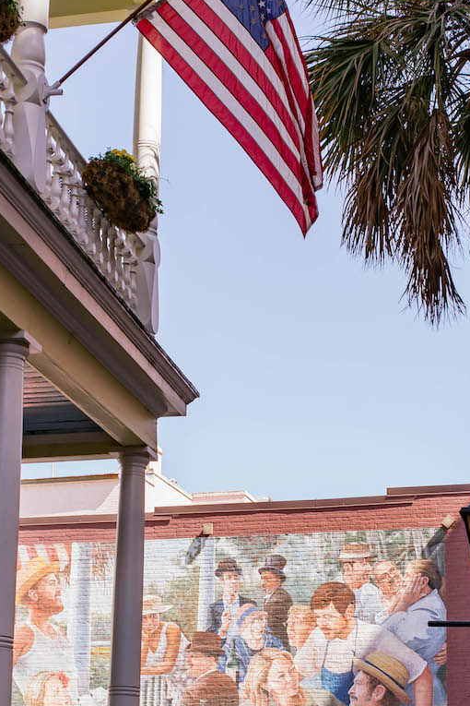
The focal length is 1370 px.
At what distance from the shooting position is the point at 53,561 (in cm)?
2595

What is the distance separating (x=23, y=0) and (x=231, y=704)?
1687 cm

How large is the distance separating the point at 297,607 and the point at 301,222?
14.7m

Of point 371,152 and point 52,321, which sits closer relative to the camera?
point 52,321

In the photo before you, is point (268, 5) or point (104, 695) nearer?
point (268, 5)

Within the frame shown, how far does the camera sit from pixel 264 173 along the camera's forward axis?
10293 millimetres

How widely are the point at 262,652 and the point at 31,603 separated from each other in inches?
186

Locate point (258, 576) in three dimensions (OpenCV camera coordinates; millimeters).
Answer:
(427, 4046, 24653)

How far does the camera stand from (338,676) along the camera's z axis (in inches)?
920

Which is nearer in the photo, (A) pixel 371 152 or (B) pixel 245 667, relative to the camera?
(A) pixel 371 152

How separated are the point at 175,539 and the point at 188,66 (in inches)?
647

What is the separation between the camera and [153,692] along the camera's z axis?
24.5 meters

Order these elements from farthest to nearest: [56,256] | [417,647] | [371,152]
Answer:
[417,647] → [371,152] → [56,256]

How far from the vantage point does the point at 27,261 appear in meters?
9.02

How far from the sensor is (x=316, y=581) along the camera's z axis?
953 inches

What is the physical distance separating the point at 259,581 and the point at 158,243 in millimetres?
13625

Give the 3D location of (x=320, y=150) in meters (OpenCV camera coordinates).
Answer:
(0.73, -1.70, 11.94)

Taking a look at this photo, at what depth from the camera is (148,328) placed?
11473 mm

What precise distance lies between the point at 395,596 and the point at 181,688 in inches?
168

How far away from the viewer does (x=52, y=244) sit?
30.4ft

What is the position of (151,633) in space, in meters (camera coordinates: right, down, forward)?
(-1.54, 5.15, 24.89)

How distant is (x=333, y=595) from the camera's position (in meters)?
24.0

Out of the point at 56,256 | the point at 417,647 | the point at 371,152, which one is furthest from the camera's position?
the point at 417,647
